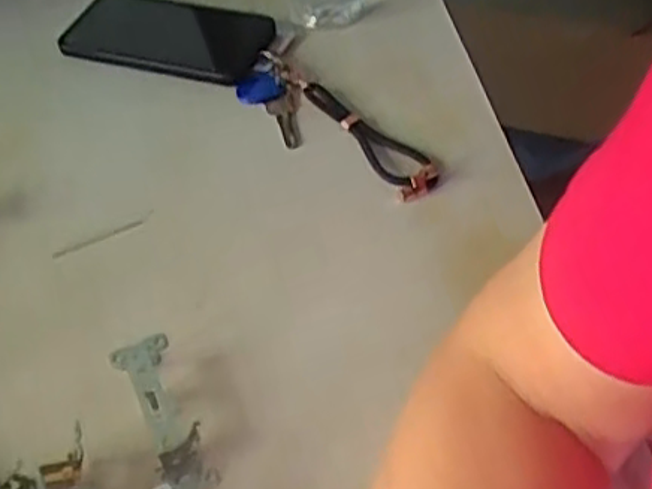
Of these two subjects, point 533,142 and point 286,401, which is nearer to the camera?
point 286,401

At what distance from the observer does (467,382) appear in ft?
1.223

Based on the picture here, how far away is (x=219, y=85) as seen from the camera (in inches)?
25.55

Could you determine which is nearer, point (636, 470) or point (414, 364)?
point (636, 470)

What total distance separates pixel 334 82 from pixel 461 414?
0.352 metres

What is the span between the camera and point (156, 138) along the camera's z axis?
76.8 centimetres

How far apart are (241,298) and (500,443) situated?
0.208 m

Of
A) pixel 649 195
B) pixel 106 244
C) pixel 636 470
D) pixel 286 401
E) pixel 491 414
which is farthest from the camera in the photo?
pixel 106 244

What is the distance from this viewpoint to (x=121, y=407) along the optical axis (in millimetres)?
496

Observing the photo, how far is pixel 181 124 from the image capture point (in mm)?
739

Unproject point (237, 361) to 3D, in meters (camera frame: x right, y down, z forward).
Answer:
(-0.051, 0.067, 0.491)

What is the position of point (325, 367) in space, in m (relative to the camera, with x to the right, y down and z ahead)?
(0.000, 0.069, 0.484)

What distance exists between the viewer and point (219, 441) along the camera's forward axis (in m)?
0.455

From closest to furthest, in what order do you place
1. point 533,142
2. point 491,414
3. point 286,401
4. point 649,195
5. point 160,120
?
1. point 649,195
2. point 491,414
3. point 286,401
4. point 160,120
5. point 533,142

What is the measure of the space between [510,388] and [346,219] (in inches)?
8.40

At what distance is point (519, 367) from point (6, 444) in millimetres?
316

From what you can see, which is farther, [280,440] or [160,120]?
[160,120]

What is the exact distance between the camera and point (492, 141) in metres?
0.581

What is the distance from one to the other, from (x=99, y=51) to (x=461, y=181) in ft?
0.978

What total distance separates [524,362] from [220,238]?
9.63 inches

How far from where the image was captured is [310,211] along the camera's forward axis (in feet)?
1.827

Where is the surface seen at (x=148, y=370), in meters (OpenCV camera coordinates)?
(-0.100, 0.071, 0.484)

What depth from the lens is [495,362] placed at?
37.2cm
